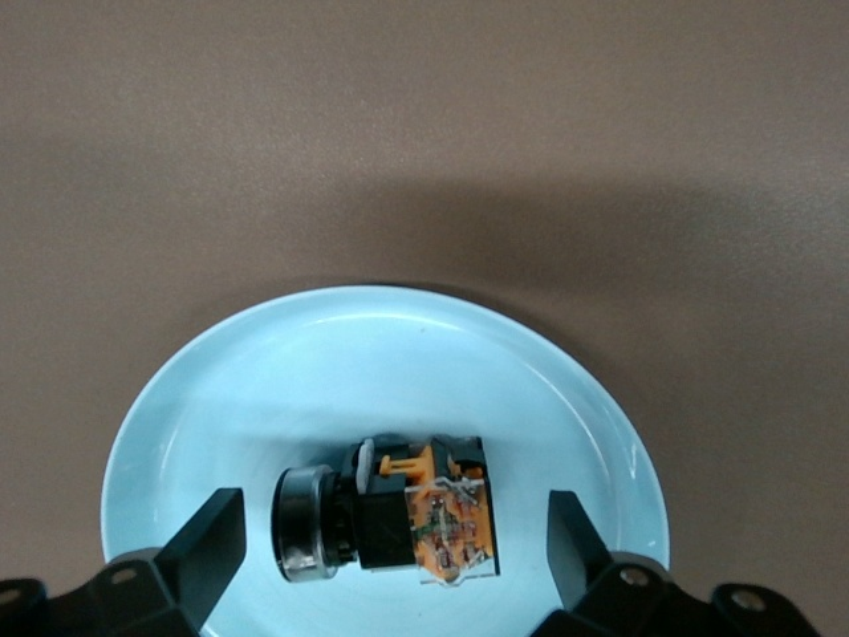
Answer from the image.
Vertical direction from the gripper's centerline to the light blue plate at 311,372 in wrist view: up
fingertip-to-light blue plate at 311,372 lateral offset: left 2.8 cm
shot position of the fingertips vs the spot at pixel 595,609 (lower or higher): higher
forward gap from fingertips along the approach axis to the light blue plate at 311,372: 0.9 cm
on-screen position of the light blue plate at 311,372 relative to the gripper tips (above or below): above
